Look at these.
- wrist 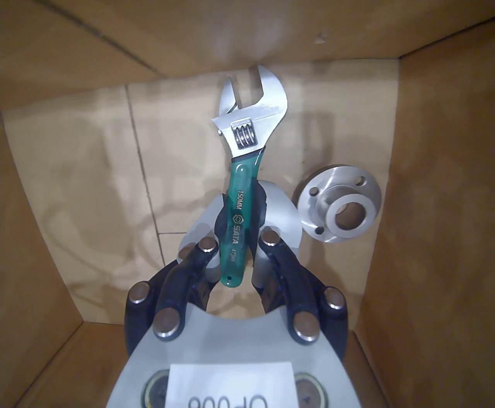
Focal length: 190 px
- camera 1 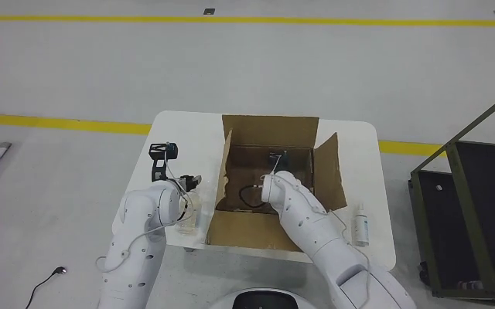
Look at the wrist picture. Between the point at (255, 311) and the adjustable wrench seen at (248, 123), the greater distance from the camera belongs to the point at (255, 311).
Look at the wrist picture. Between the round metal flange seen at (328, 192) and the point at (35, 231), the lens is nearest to the round metal flange seen at (328, 192).
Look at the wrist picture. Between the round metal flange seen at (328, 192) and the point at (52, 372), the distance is 272 mm.
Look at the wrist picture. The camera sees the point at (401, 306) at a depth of 113 mm.
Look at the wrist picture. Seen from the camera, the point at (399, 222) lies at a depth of 110 mm.
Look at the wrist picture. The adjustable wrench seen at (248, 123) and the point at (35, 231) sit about 212 mm from each other.
